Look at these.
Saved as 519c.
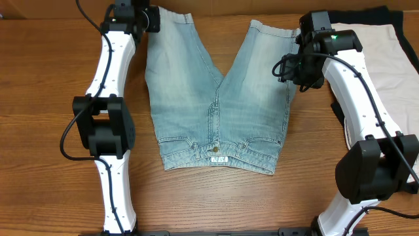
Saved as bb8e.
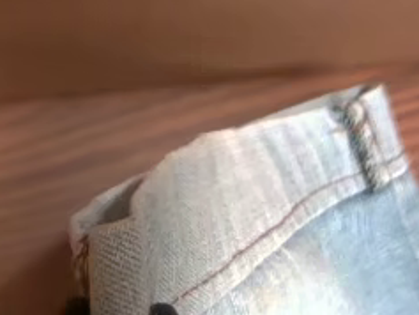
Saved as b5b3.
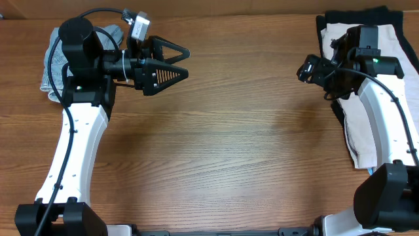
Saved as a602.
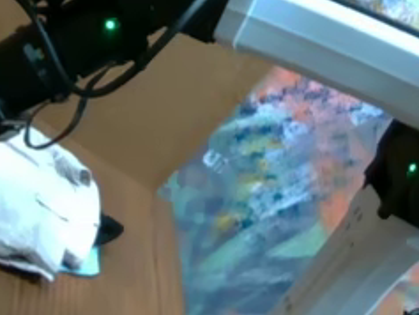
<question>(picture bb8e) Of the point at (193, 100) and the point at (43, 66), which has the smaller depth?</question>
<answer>The point at (43, 66)</answer>
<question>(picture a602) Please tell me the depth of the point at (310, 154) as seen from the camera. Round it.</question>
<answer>111cm</answer>
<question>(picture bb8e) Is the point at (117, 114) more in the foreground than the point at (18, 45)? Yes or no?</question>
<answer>No</answer>
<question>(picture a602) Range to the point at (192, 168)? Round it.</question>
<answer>110cm</answer>
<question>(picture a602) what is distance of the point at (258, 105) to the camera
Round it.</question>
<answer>106cm</answer>
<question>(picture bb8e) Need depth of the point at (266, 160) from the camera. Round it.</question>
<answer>25cm</answer>
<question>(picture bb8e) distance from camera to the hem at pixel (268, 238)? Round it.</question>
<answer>24cm</answer>
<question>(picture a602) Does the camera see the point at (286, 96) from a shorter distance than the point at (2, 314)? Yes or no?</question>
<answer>No</answer>
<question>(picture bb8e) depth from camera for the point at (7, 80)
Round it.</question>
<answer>23cm</answer>
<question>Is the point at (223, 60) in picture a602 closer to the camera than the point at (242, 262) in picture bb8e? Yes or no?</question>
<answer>No</answer>
